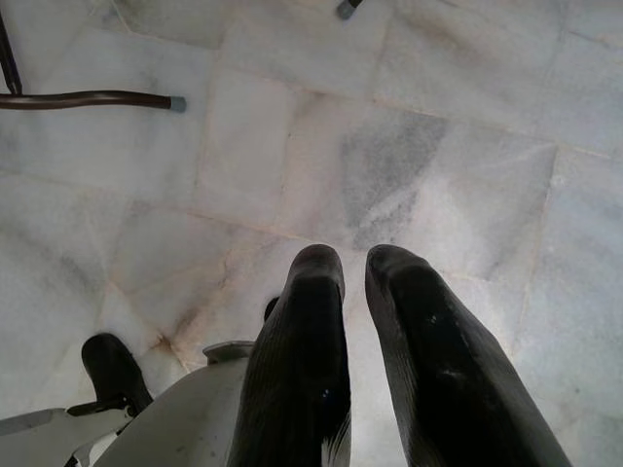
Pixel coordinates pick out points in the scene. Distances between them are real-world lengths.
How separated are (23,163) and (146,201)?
245 millimetres

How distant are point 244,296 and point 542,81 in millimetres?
629

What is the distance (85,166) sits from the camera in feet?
2.30

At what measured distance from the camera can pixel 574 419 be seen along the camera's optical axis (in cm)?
62.6

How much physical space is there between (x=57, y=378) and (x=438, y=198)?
0.71 metres

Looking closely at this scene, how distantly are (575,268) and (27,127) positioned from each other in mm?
990

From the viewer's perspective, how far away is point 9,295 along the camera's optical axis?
0.68 m

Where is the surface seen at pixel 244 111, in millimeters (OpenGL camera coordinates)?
(-118, 210, -694)

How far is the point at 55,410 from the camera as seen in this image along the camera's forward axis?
0.48 metres

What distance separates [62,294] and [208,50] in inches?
19.76

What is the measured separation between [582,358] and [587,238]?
0.638 feet

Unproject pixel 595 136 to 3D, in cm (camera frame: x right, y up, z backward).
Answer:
(47.9, 15.8, -66.0)

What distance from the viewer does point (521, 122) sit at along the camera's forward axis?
26.35 inches

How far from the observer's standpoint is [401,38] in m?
0.69

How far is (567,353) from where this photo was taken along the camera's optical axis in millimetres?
634

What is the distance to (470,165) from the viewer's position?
66.6 centimetres

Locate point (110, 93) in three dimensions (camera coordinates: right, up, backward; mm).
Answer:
(-315, 214, -613)

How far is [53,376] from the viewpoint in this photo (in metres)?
0.66
